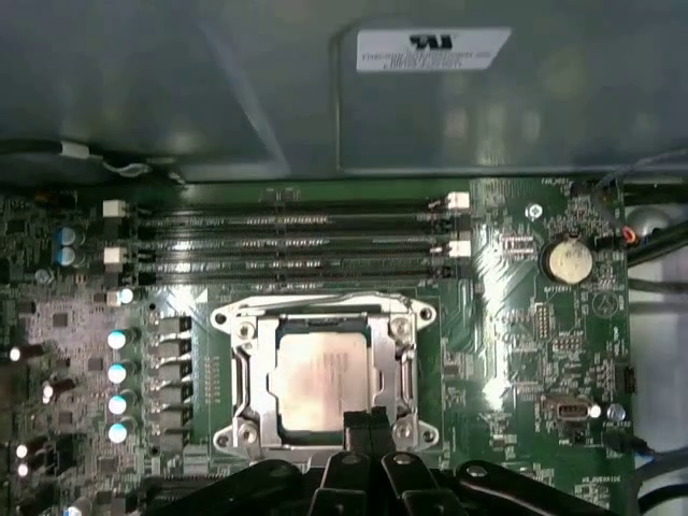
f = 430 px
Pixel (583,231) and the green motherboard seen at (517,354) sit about 0.065 m from each other.
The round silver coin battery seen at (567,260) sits 0.192 m from the camera.
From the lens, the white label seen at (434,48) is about 0.088 m away.
